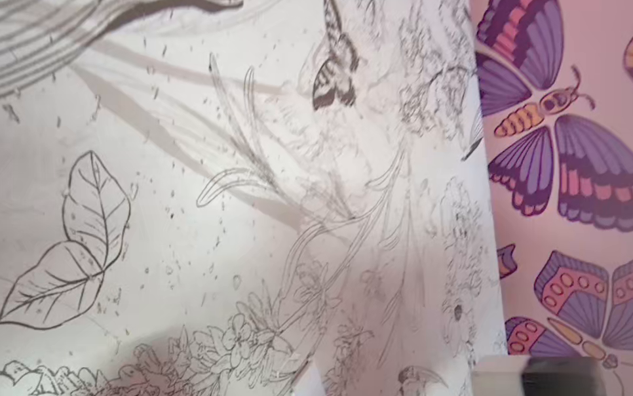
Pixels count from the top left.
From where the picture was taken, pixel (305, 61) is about 273 millimeters away.
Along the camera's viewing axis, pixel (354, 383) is 285 millimeters out.
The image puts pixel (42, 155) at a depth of 131 millimeters.
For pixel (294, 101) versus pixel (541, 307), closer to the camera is pixel (294, 101).
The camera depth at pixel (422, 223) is 405 millimeters.
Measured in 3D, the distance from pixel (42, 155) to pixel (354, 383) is 227 millimeters.
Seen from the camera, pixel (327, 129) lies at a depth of 285 millimeters.
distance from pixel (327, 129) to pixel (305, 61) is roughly 41 millimeters
